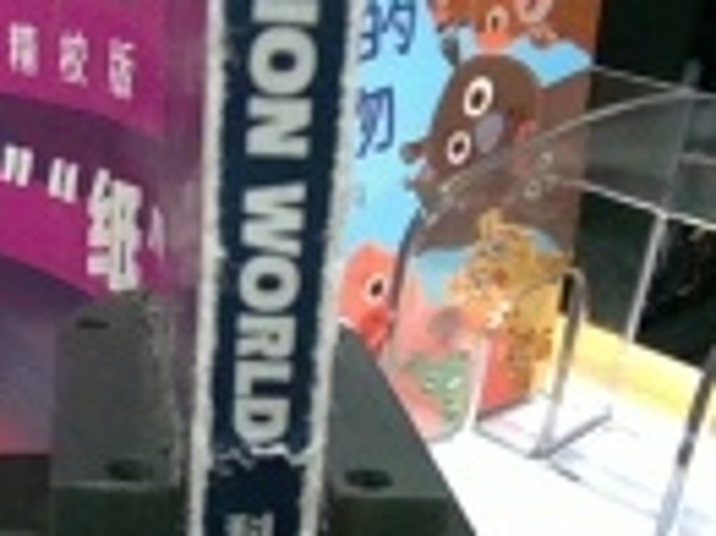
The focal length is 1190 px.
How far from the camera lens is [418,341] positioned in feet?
1.294

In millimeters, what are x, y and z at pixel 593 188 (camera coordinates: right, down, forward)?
(73, -25, 413)

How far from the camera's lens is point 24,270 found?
0.138m

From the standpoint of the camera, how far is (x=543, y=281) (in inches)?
16.81

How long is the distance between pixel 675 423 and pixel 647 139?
0.371ft

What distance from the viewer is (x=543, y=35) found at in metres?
0.388

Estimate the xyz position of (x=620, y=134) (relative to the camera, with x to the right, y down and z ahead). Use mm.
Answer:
(79, -41, 402)

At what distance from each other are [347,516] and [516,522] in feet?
1.045

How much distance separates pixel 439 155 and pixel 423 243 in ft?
0.087

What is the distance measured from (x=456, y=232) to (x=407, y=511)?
0.310 m

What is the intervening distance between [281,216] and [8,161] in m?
0.086

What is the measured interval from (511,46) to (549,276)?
0.086m

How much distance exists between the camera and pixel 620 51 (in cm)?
157.8

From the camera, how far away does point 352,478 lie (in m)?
0.080

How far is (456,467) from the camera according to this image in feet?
1.350

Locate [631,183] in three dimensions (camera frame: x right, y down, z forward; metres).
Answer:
(0.083, -0.026, 0.405)

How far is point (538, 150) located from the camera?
39.6 centimetres

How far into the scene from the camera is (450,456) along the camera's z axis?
416mm
